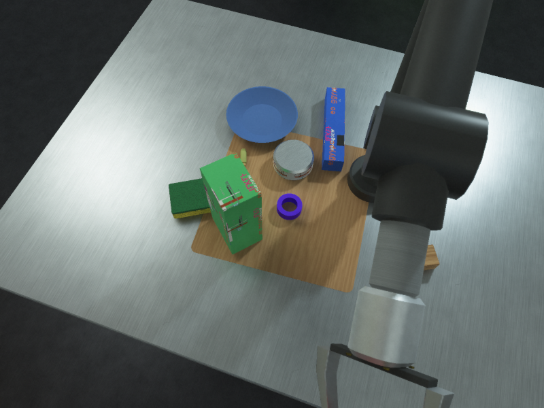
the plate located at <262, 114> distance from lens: 949 millimeters
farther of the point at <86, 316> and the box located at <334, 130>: the box located at <334, 130>
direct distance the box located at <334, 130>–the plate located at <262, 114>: 173 millimeters
